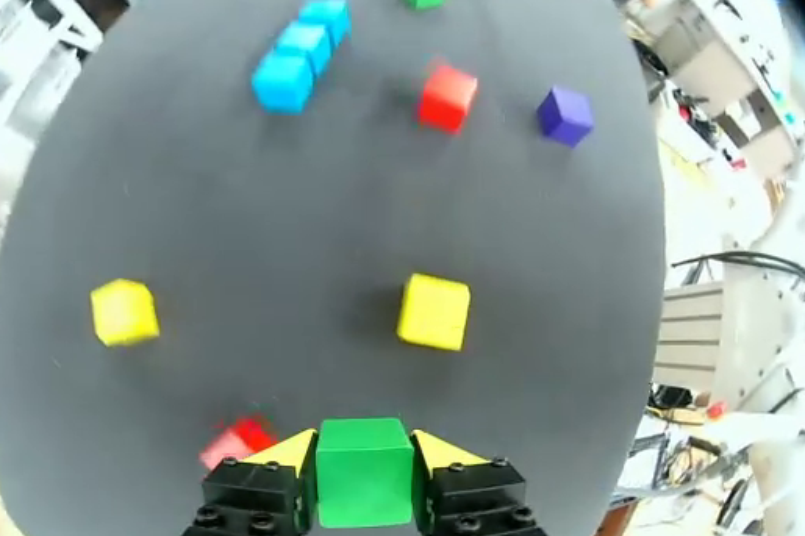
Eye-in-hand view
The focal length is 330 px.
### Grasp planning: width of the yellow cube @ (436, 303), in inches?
1.3

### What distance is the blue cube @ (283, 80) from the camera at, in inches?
6.6

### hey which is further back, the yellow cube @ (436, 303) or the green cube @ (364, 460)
yellow cube

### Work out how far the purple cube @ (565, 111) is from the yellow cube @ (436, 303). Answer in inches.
6.6

